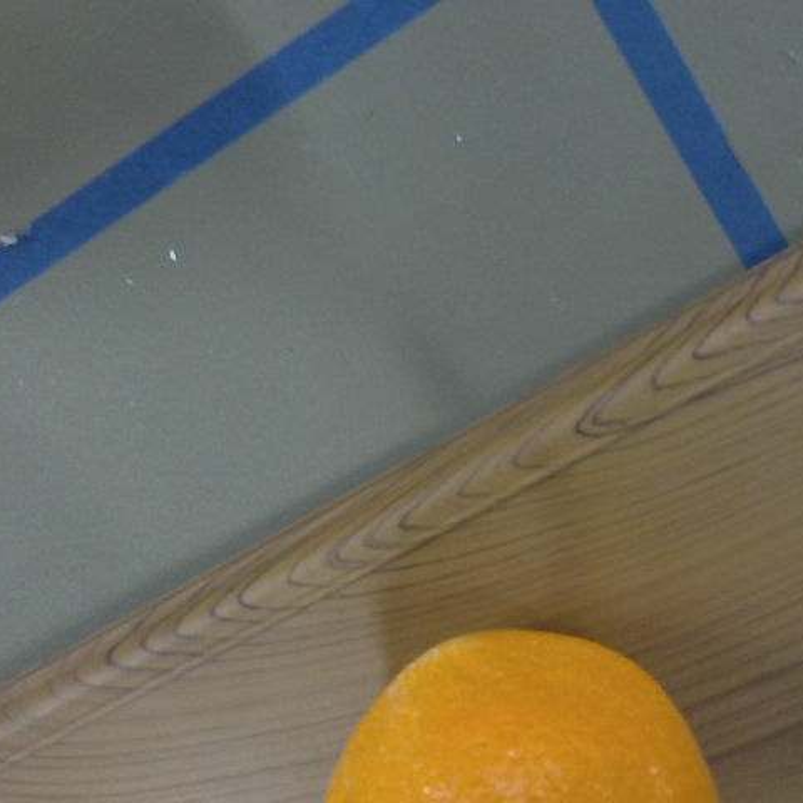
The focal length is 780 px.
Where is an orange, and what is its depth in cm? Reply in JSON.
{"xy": [499, 715], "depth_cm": 13.0}
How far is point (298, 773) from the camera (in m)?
0.173
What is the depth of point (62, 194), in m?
0.169
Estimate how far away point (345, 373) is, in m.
0.173
